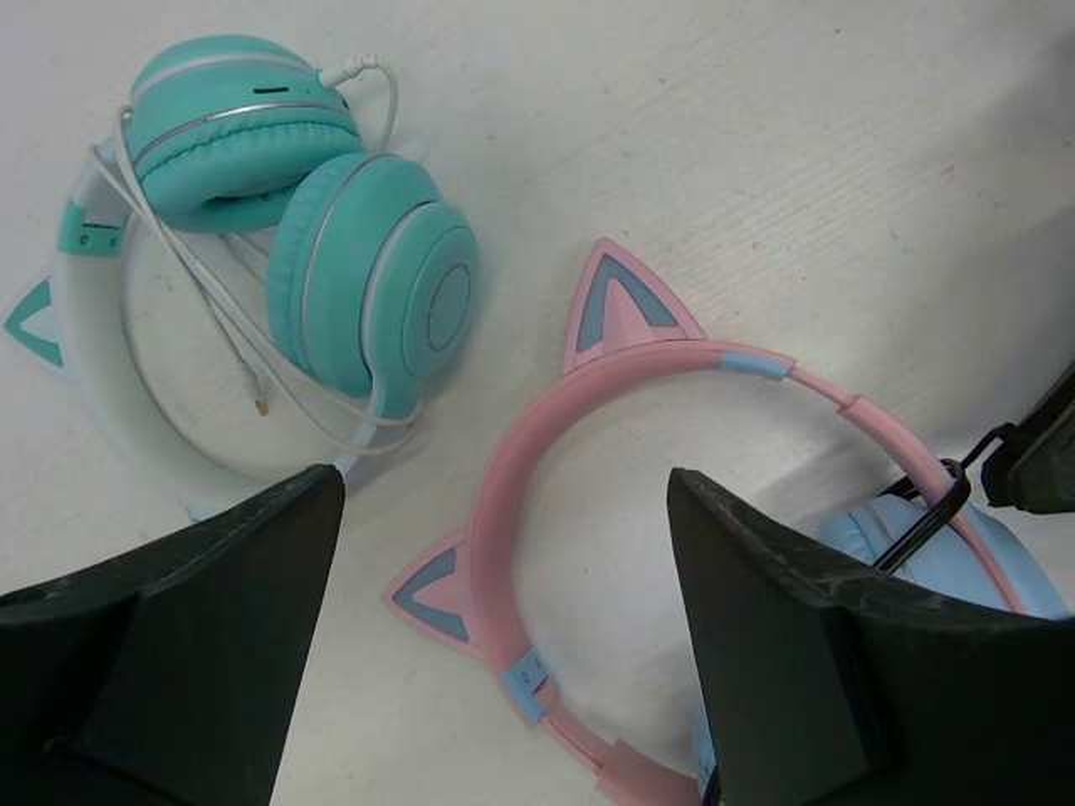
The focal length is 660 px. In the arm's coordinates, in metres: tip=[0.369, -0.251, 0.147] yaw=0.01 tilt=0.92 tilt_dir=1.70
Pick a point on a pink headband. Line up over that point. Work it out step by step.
Pink headband: pixel (632, 334)
Going straight down, the gripper lands at: (564, 456)
Error right in the picture ≈ 0.028 m
Error up in the picture ≈ 0.046 m
Picture right, in the arm's axes = (cos(yaw), sin(yaw)) = (cos(0.01), sin(0.01)) = (1.000, 0.010)
Picture up, in the arm's axes = (-sin(yaw), cos(yaw)) = (-0.010, 1.000)
Move = error right * picture right + error up * picture up = 0.028 * (1.000, 0.010) + 0.046 * (-0.010, 1.000) = (0.028, 0.046) m
Target = tip + move = (0.369, -0.251) + (0.028, 0.046) = (0.397, -0.205) m
Length of the move = sqrt(0.028^2 + 0.046^2) = 0.054 m
Lined up to begin with (within 0.02 m)? 0.054 >= 0.02, so no
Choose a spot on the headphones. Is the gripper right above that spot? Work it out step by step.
Headphones: pixel (237, 138)
Going straight down, the gripper lands at: (564, 456)
Error right in the picture ≈ -0.098 m
Error up in the picture ≈ 0.107 m
Picture right, in the arm's axes = (cos(yaw), sin(yaw)) = (cos(0.01), sin(0.01)) = (1.000, 0.010)
Picture up, in the arm's axes = (-sin(yaw), cos(yaw)) = (-0.010, 1.000)
Move = error right * picture right + error up * picture up = -0.098 * (1.000, 0.010) + 0.107 * (-0.010, 1.000) = (-0.099, 0.106) m
Target = tip + move = (0.369, -0.251) + (-0.099, 0.106) = (0.270, -0.145) m
Length of the move = sqrt((-0.099)^2 + 0.106^2) = 0.145 m
Lined up (within 0.02 m)? 0.145 >= 0.02, so no
